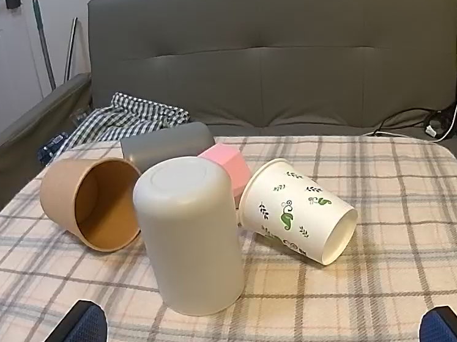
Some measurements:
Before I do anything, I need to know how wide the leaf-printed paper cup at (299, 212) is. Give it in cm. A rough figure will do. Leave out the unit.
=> 6
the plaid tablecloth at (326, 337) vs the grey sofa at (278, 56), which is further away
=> grey sofa
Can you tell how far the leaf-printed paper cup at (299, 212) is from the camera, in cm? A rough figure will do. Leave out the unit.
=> 29
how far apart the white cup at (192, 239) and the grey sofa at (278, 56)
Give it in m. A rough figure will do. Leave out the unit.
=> 0.90
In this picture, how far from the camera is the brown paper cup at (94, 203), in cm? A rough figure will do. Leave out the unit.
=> 39
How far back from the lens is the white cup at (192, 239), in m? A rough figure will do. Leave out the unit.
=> 0.24
